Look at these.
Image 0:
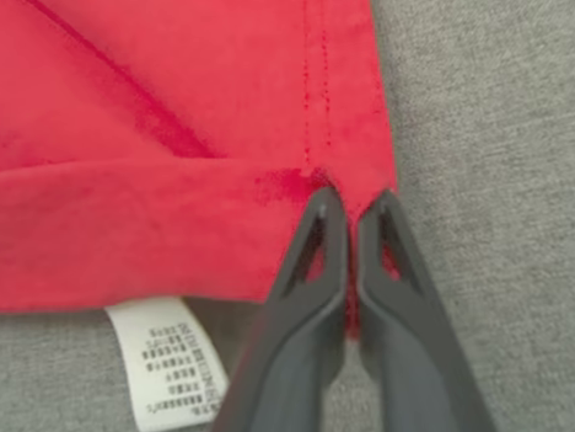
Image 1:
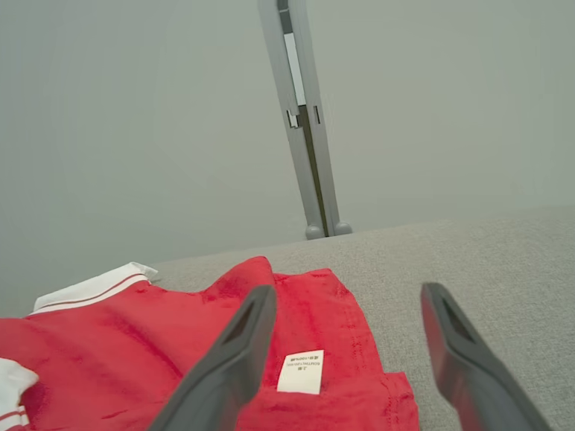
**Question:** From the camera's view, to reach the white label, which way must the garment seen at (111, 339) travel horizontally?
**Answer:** right

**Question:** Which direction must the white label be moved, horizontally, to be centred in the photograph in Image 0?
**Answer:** right

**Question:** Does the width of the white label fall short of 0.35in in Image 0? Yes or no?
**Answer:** no

